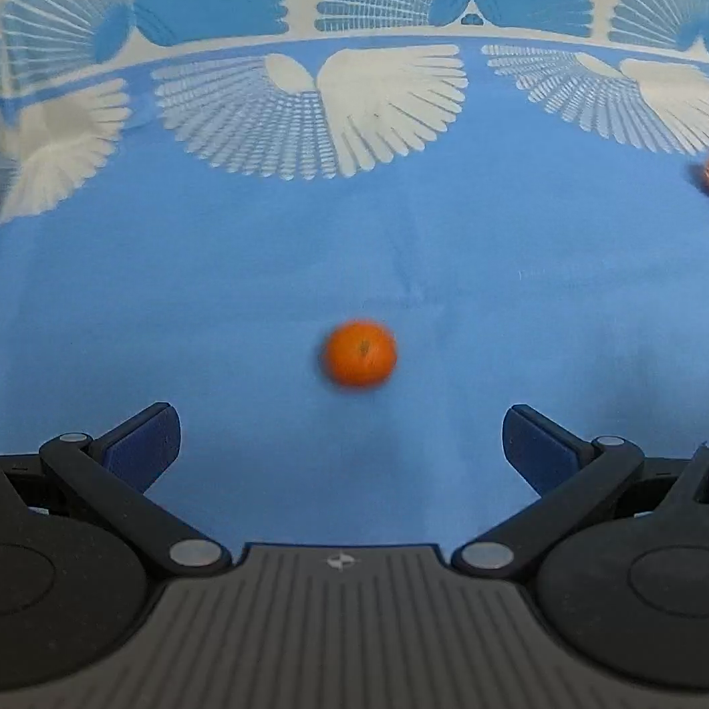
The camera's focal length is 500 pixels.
Prompt: Judging by the image, how wide do you think the orange located at (361, 349) is? (Unit: mm)
Response: 38

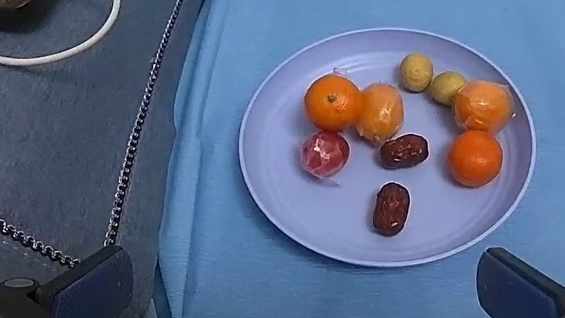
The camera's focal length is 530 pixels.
Prompt: Judging by the image, how wide do you think the pale lavender plate located at (325, 218) is? (Unit: mm)
Response: 203

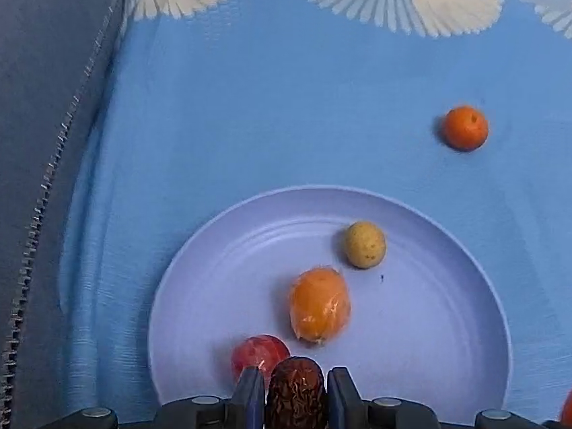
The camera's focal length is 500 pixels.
Prompt: Judging by the image, how wide do you think the small yellow-green fruit located at (363, 243) is? (Unit: mm)
Response: 26

